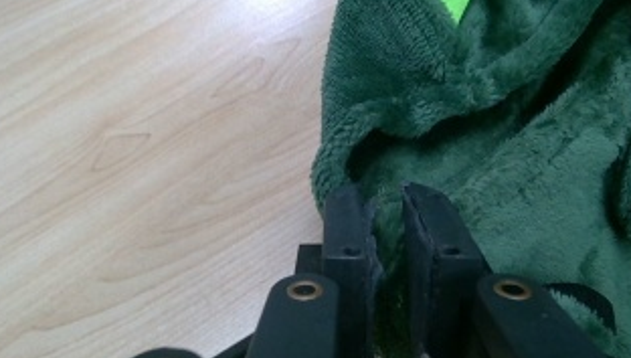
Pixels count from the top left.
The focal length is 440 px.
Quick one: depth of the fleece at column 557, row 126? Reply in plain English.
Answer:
The fleece at column 557, row 126 has a depth from the camera of 11.1 centimeters.
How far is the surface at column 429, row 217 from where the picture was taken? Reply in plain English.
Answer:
From where the picture was taken, the surface at column 429, row 217 is about 8.4 centimeters away.
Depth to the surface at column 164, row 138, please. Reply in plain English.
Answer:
From the viewpoint of this photo, the surface at column 164, row 138 is 22.3 centimeters away.
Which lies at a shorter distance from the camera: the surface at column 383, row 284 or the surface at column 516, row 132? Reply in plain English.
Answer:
Out of the surface at column 383, row 284 and the surface at column 516, row 132, closest to the camera is the surface at column 383, row 284.
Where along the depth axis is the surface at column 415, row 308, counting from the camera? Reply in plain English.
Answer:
The distance between the lens and the surface at column 415, row 308 is 8.3 centimeters.
